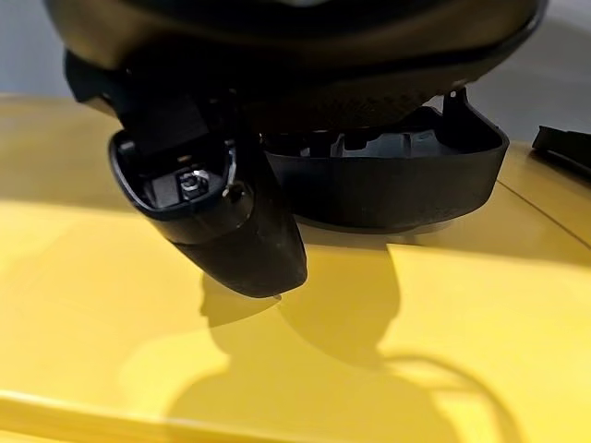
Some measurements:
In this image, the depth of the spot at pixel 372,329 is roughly 10.8 centimeters.
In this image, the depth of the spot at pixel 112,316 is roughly 10.4 centimeters.
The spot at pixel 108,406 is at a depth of 7.8 centimeters.
